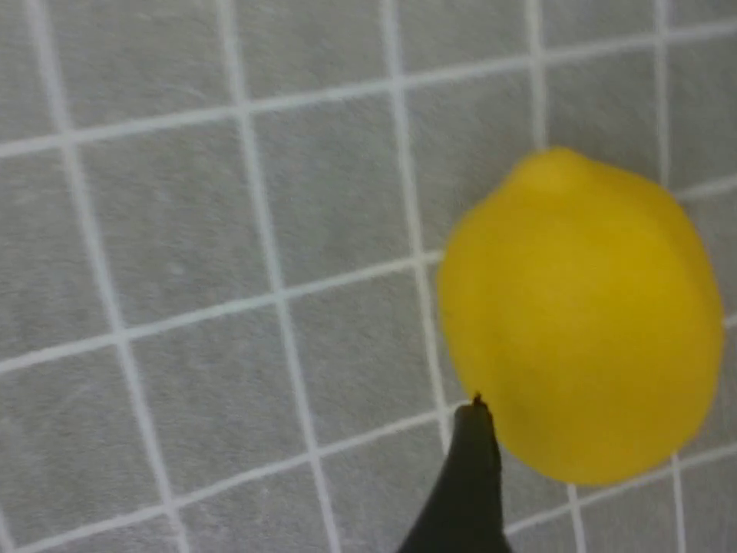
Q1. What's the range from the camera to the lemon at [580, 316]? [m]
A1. I'd estimate 0.145 m.

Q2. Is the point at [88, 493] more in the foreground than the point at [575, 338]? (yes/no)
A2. no

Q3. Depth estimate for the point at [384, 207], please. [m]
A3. Roughly 0.189 m.

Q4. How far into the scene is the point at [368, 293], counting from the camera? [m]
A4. That's 0.192 m.

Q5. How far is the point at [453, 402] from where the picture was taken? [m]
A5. Approximately 0.207 m.

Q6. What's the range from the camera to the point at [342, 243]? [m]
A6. Somewhere near 0.187 m.

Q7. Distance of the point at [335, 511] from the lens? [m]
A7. It's about 0.203 m away.

